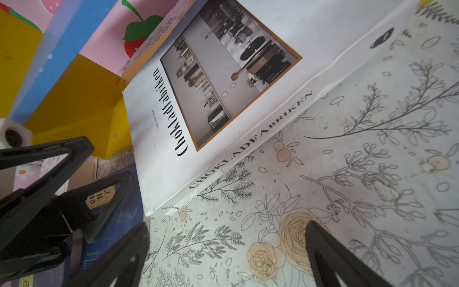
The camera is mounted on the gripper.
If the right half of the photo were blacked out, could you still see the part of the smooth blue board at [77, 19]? yes
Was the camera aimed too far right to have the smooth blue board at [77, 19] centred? yes
